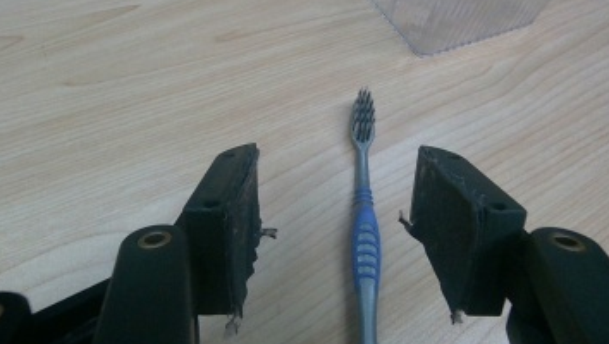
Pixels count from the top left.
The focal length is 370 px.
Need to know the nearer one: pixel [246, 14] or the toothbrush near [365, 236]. The toothbrush near [365, 236] is in front.
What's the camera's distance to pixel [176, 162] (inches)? Its depth is about 7.5 inches.
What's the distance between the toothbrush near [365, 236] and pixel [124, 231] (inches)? Around 4.3 inches, point to point.
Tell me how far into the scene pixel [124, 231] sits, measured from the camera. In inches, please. 6.7 inches.
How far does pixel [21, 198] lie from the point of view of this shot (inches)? 6.9 inches or so.
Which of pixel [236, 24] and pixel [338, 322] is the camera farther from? Pixel [236, 24] is the more distant one.
